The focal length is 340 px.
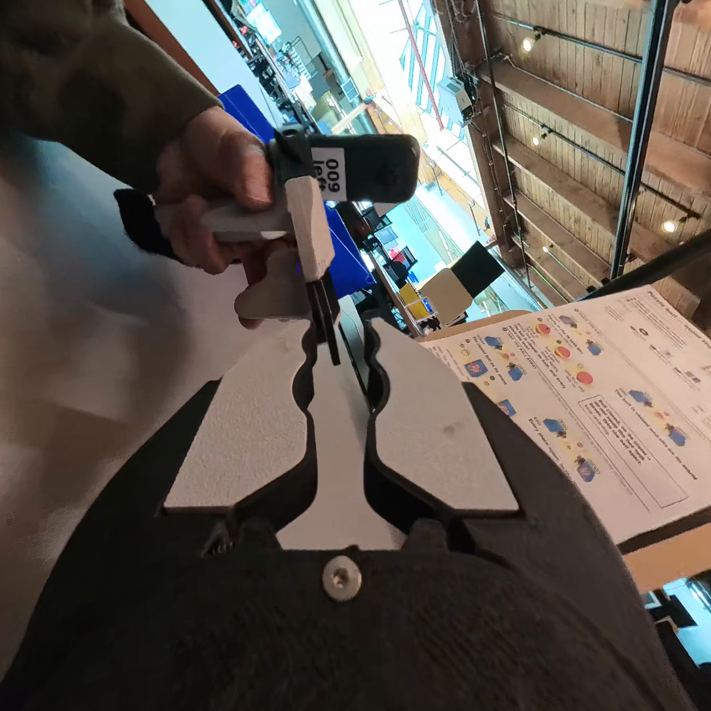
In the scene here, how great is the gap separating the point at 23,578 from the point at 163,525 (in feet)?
0.343

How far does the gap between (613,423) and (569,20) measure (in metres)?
4.869

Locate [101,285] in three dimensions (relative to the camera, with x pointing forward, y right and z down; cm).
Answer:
(20.0, -15.9, -4.4)

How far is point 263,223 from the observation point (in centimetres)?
15.2

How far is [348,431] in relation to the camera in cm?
41.6

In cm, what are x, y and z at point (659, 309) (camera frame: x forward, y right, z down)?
(54.7, 47.0, -7.5)

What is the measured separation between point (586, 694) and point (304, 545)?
0.755 feet

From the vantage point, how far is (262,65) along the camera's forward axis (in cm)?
456.2

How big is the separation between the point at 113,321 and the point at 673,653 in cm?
292.1

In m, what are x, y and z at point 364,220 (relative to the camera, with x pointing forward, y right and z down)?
(3.594, 0.075, -1.475)

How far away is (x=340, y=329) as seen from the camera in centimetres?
64.6

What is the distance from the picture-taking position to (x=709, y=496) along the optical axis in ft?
1.242

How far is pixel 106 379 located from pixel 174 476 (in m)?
0.143

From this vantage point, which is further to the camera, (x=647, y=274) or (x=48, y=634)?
(x=647, y=274)

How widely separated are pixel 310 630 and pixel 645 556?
0.446 m

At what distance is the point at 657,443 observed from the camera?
410 mm

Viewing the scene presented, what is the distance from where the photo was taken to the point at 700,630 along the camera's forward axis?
355.8 centimetres

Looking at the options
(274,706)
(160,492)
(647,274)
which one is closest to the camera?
(274,706)

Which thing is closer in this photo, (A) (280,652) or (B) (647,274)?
(A) (280,652)

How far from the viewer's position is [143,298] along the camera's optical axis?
225 millimetres

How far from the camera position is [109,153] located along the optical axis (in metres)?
0.196

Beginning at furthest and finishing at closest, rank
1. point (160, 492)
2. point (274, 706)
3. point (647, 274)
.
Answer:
point (647, 274)
point (160, 492)
point (274, 706)
